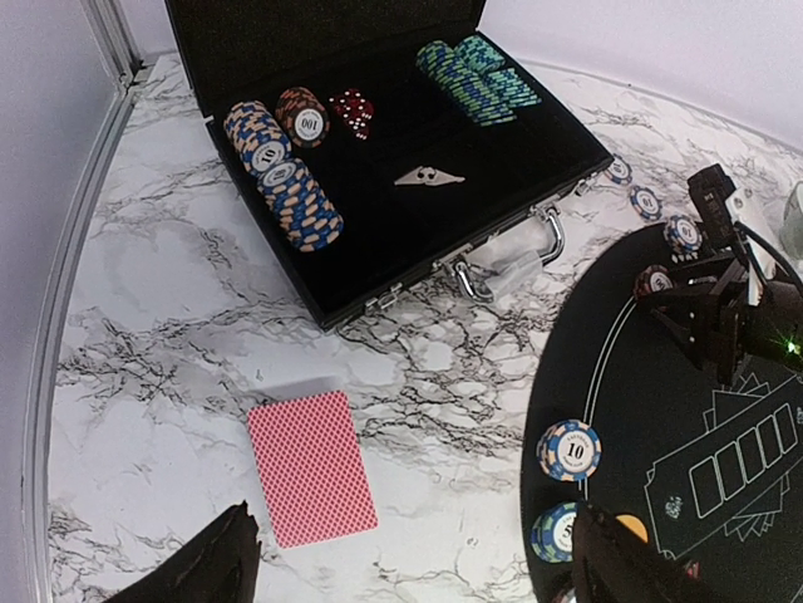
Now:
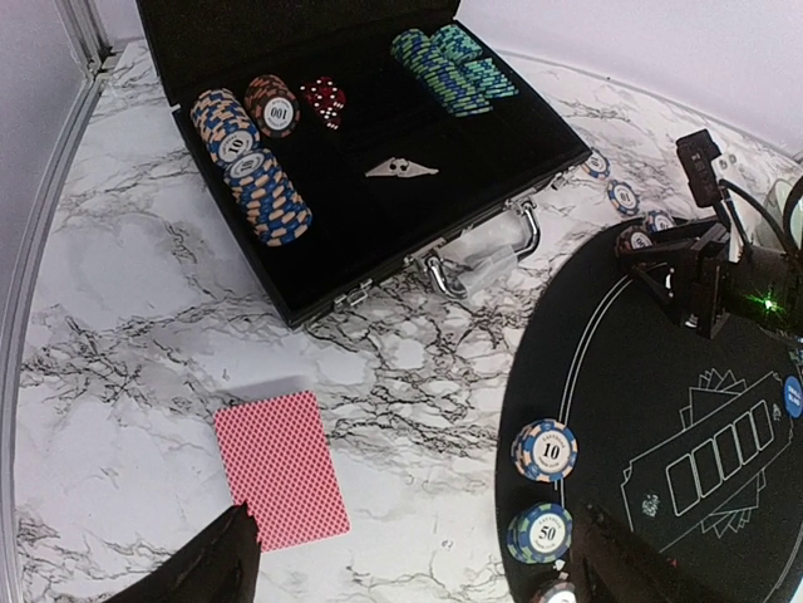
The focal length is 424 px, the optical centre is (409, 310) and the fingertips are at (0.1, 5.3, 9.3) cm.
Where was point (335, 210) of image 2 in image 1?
[365, 217]
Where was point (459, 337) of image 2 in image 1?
[486, 340]
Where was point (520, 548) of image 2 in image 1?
[543, 546]
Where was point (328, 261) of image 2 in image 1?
[359, 266]
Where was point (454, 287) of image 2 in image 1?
[481, 291]
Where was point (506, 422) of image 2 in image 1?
[531, 423]
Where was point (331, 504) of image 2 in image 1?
[360, 500]
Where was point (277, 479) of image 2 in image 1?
[308, 475]
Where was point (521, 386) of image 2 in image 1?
[546, 388]
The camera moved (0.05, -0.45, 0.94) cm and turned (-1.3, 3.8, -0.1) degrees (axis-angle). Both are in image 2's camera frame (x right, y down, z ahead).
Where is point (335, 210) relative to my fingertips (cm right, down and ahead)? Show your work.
Same point in image 1: (365, 217)
Lens distortion: small
Corrected for the turn = (365, 217) rotated by (1.3, -3.8, 0.1) degrees = (336, 206)
Disparity in y = 206 - 210 = -4 px, too small to triangulate
Depth ≈ 28.6 cm
Right of the camera ≈ -5.1 cm
Down from the camera ≈ -6.9 cm
Offset = (right, down, depth) - fingertips = (-5.1, -6.9, 28.6) - (0.1, 5.3, 9.3) = (-5.2, -12.2, 19.3) cm
If I closed now, would that point be between the fingertips? no
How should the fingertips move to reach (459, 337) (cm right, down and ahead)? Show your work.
Same point in image 1: (486, 340)
Lens distortion: small
Corrected for the turn = (486, 340) rotated by (1.3, -3.8, 0.1) degrees = (457, 330)
Disparity in y = 330 - 337 = -7 px, too small to triangulate
Depth ≈ 29.4 cm
Right of the camera = (x - centre x) * depth / focal length = (459 - 409) * 29.4 / 424 = 3.5 cm
Down from the camera = (y - centre y) * depth / focal length = (337 - 310) * 29.4 / 424 = 1.9 cm
Offset = (right, down, depth) - fingertips = (3.5, 1.9, 29.4) - (0.1, 5.3, 9.3) = (3.4, -3.4, 20.1) cm
If I closed now, would that point be between the fingertips? no
